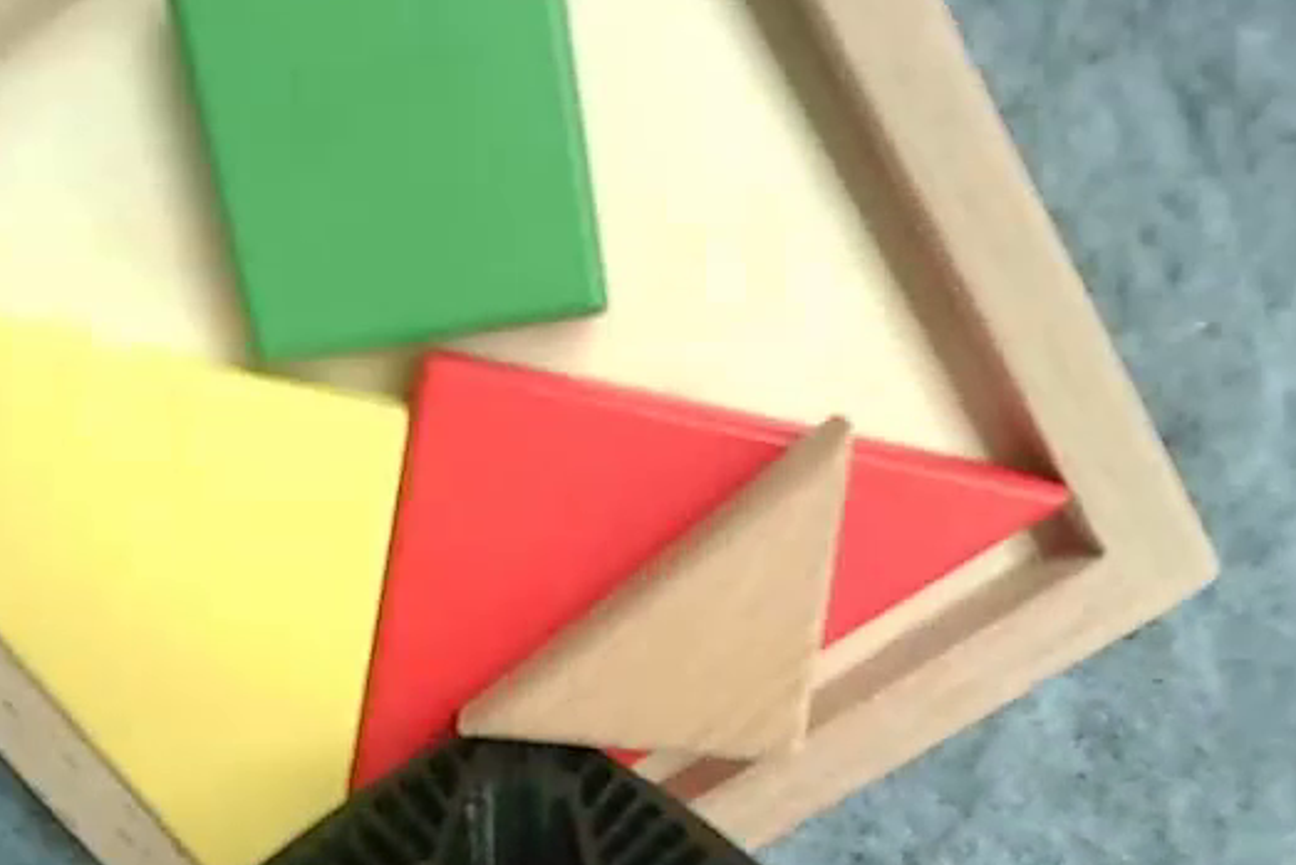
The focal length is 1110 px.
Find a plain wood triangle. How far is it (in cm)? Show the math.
Pixel: (704, 613)
Edge pixels: (645, 567), (787, 745)
Apparent size = sqrt((787 - 645)^2 + (745 - 567)^2) = 228 px
Actual size ≈ 2.4 cm
Depth = focal length * actual size / apparent size = 1110 * 2.4 / 228 = 11.7 cm
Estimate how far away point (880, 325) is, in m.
0.116
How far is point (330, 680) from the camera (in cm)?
11.8
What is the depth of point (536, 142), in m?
0.103
